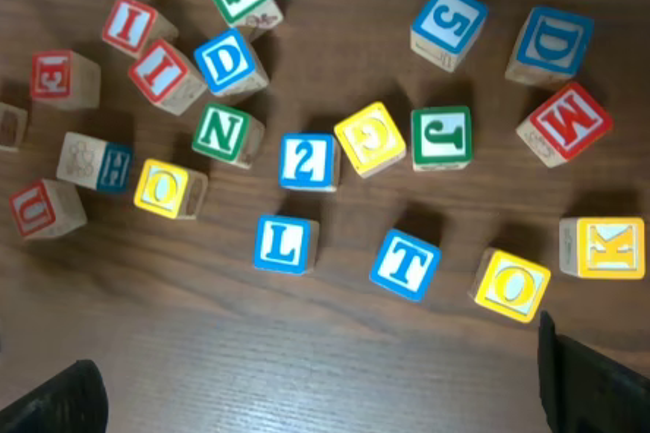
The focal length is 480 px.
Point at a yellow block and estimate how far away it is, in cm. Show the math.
Location: (164, 179)
Endpoints: (154, 213), (169, 164)
Size in the image = sqrt((169 - 154)**2 + (213 - 164)**2) = 51 px
Real size ~ 3.1 cm
Distance from the camera = focal length * real size / size in the image = 480 * 3.1 / 51 = 29.2 cm
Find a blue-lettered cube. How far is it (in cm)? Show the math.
Location: (409, 256)
Endpoints: (379, 254), (432, 277)
Size in the image = sqrt((432 - 379)**2 + (277 - 254)**2) = 58 px
Real size ~ 3.0 cm
Distance from the camera = focal length * real size / size in the image = 480 * 3.0 / 58 = 24.8 cm
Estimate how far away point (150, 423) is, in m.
0.32
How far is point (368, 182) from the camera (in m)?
0.29
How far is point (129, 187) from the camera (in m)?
0.32
